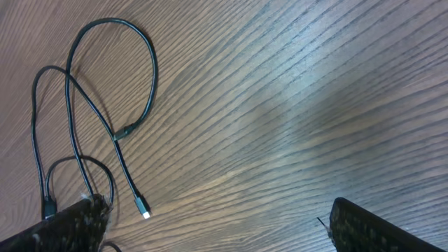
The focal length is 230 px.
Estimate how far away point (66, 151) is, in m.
0.350
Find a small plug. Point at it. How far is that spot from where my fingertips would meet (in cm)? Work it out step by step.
Where the fingertips would meet: pixel (221, 208), depth ≈ 9.5 cm
Small plug: pixel (141, 202), depth ≈ 30.2 cm
Forward = object depth - fingertip depth = 30.2 - 9.5 = 20.7 cm
Right of the fingertips ≈ -10.8 cm
Down from the fingertips ≈ 6.9 cm
Distance = √(forward² + right² + down²) = √(20.7² + (-10.8)² + 6.9²) = 24.3 cm
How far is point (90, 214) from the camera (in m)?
0.083
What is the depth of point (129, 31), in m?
0.261
